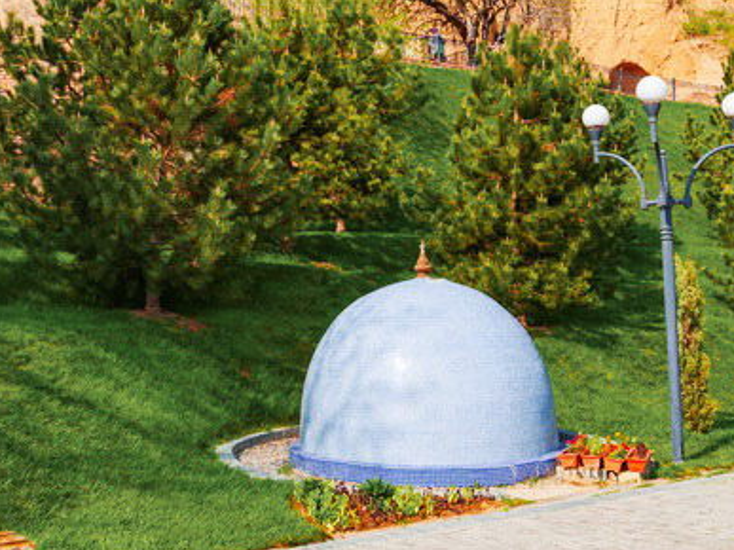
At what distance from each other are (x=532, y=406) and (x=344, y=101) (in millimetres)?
14255

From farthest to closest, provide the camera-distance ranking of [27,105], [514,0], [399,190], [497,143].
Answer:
[514,0] > [399,190] > [497,143] > [27,105]

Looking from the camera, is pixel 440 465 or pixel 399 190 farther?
pixel 399 190

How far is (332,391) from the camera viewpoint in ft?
45.1

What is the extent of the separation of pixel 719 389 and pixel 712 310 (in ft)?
20.4

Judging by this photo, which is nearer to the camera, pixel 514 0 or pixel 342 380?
pixel 342 380

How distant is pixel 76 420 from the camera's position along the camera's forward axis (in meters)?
12.9

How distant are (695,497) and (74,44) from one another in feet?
40.5

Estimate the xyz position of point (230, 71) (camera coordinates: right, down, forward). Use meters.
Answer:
(-2.39, -3.57, 17.78)

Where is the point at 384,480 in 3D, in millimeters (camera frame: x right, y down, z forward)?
(178, 2368, 12418)

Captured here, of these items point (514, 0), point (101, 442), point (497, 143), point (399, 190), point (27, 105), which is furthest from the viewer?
point (514, 0)

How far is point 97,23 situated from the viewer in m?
17.5

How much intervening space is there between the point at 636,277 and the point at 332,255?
864cm

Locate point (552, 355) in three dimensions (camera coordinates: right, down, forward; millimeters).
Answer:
(3827, 1628, 22130)

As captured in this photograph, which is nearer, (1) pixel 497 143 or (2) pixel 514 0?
(1) pixel 497 143

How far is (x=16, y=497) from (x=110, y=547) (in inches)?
70.2

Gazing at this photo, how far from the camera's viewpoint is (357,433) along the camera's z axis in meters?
13.3

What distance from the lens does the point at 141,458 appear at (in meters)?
12.4

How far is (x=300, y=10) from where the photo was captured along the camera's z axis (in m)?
27.5

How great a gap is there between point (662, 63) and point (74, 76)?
4539 centimetres

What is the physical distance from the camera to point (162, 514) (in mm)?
10341

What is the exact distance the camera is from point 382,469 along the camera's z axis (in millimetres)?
12973

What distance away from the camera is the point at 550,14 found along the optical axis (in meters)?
49.4
